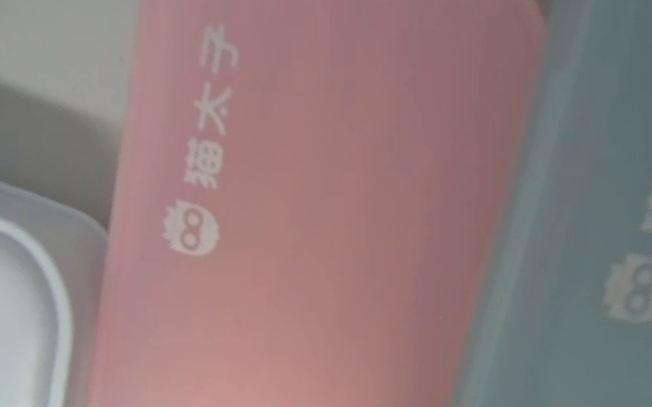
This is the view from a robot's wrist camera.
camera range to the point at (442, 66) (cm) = 10.4
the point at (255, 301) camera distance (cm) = 11.3
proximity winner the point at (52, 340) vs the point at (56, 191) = point at (52, 340)
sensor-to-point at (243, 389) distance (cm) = 11.4
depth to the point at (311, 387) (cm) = 11.2
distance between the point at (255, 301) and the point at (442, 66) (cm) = 5.6
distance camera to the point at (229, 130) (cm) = 11.1
